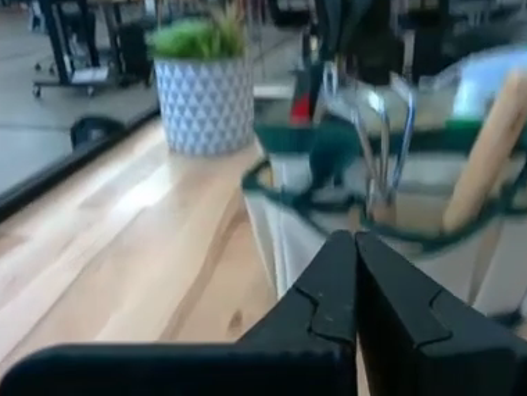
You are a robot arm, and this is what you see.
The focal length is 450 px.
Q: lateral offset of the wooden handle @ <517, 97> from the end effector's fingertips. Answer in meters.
right 0.076 m
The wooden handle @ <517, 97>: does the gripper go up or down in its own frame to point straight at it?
up
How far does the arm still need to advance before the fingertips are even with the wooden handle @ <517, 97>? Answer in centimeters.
9.2 cm
